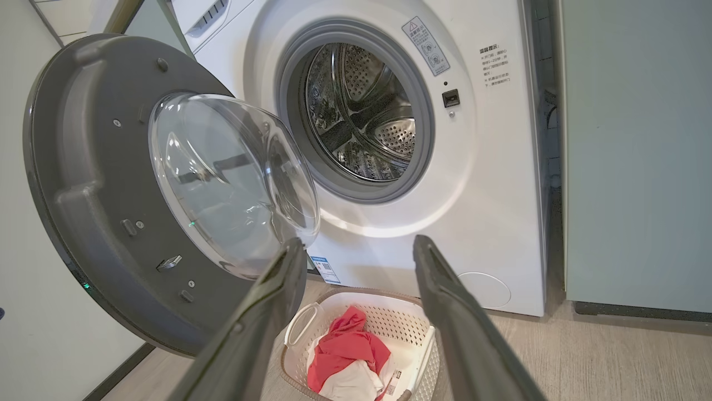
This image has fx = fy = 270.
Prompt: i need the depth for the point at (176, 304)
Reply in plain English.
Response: 242 millimetres or so.

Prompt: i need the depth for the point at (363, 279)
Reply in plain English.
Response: 760 millimetres or so.

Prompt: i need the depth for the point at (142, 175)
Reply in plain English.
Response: 253 millimetres or so.

